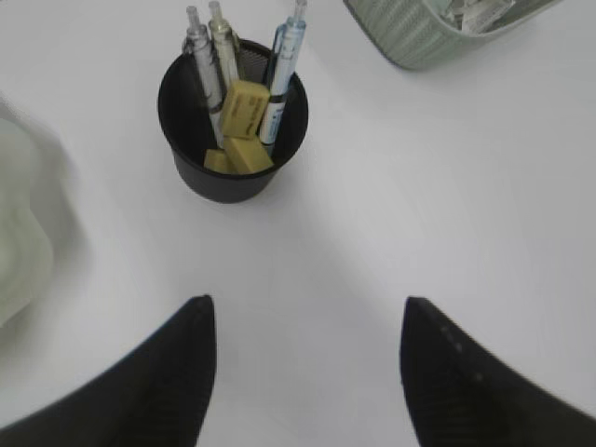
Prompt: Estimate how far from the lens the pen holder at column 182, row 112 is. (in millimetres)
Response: 270 mm

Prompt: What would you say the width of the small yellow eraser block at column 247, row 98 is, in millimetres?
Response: 23 mm

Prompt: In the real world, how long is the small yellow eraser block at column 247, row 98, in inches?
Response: 1.3 in

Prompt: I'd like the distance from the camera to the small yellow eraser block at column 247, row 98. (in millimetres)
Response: 260 mm

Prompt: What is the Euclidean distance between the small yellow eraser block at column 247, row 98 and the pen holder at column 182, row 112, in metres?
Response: 0.040 m

